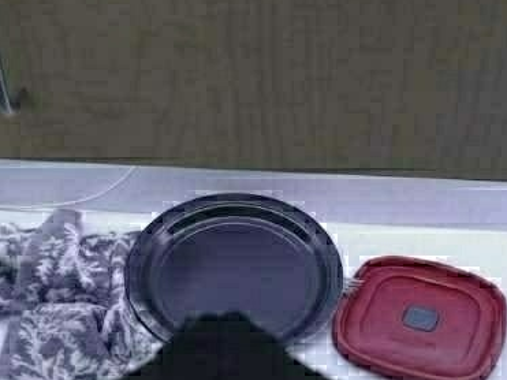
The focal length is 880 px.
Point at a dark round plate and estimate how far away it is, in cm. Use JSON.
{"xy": [234, 263], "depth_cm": 88.4}
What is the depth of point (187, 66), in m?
0.456
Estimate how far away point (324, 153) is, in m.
0.490
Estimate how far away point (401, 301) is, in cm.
85.5
